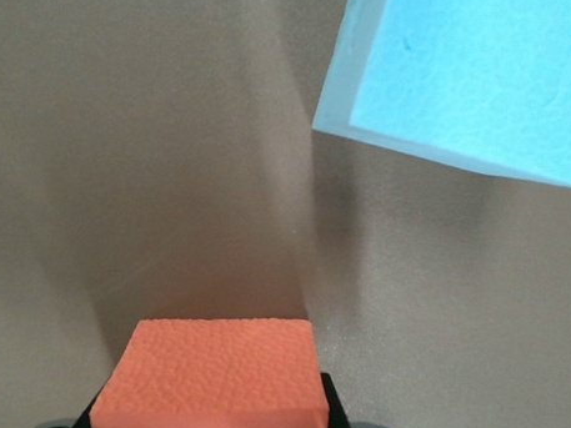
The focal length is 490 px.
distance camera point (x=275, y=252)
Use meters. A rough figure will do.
0.17
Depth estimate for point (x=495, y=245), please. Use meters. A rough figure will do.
0.17
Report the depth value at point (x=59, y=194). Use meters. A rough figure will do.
0.16
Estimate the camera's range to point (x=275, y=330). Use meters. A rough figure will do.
0.16
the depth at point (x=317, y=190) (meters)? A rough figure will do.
0.17
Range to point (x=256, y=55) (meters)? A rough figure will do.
0.16
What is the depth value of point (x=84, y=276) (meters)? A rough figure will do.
0.16
